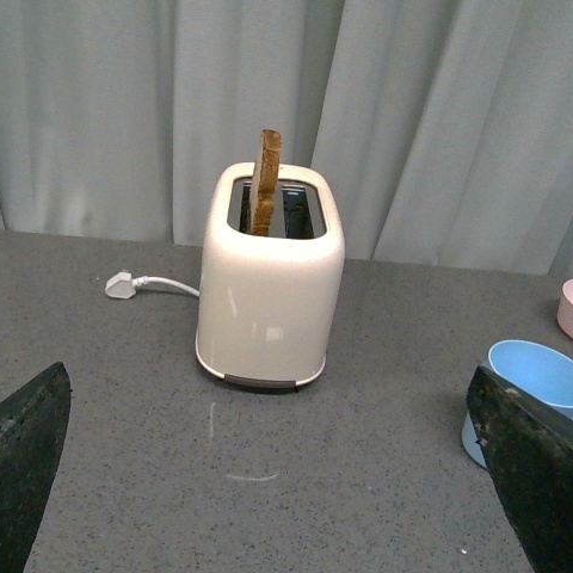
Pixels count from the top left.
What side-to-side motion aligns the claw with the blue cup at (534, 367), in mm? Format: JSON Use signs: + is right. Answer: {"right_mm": 269}
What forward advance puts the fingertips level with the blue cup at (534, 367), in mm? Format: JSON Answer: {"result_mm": 253}
